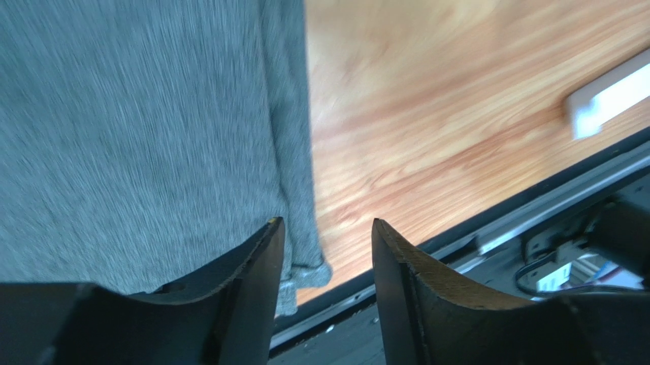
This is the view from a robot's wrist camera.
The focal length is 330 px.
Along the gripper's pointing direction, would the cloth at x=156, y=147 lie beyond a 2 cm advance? Yes.
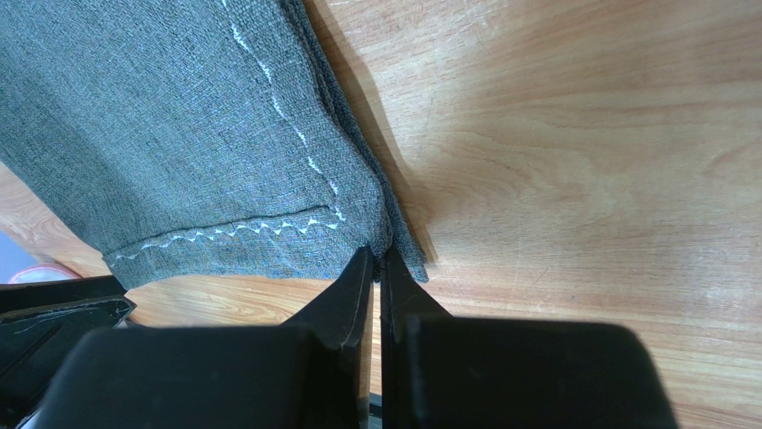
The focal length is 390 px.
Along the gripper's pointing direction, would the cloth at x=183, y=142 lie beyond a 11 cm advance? No.
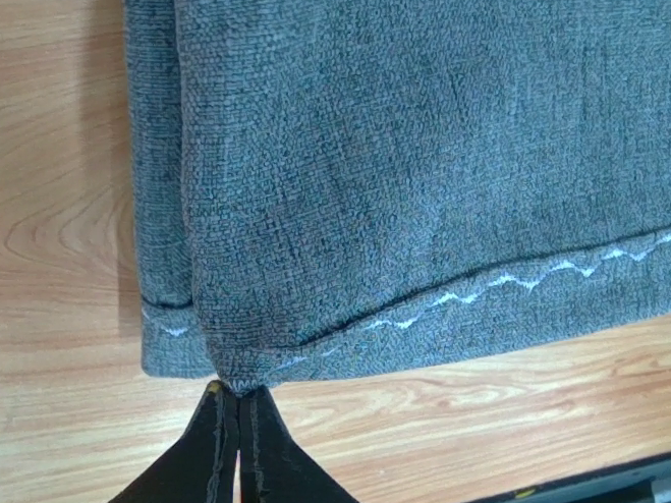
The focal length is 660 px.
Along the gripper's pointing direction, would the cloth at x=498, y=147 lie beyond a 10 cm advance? No.
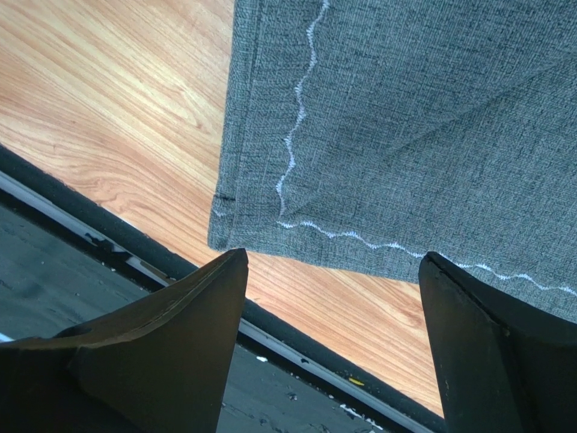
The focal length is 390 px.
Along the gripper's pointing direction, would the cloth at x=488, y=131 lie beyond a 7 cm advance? No.
